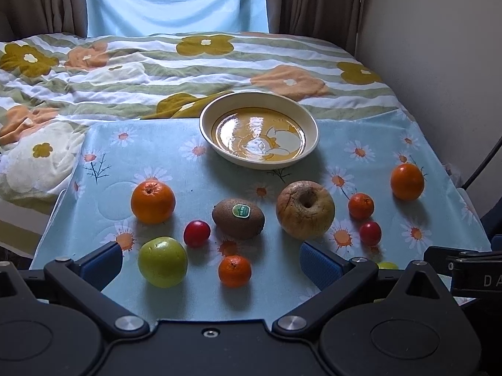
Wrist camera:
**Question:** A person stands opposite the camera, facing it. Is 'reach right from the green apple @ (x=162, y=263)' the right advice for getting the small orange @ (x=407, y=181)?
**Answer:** No.

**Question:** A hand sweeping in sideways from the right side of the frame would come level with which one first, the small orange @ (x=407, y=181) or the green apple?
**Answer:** The small orange.

